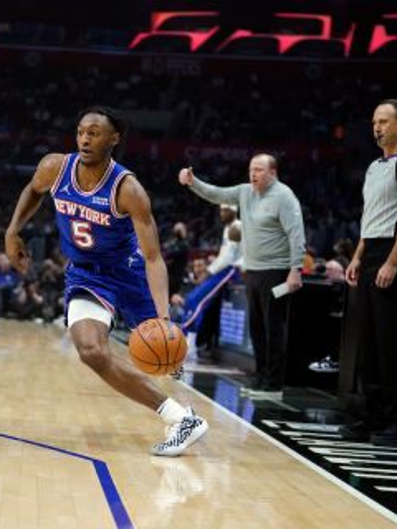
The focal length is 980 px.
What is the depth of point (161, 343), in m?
4.660
